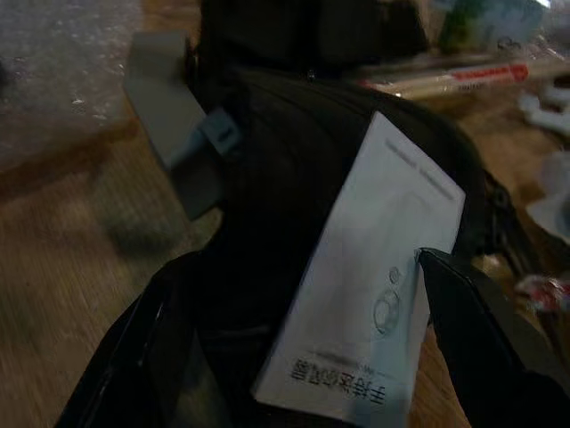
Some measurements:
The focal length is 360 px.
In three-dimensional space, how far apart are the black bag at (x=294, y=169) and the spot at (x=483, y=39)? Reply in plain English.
Roughly 12.0 centimetres.

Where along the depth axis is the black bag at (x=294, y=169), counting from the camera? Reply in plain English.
The camera is 9.6 centimetres from the black bag at (x=294, y=169).

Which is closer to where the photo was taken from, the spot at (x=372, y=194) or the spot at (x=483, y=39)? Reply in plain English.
Should be the spot at (x=372, y=194).

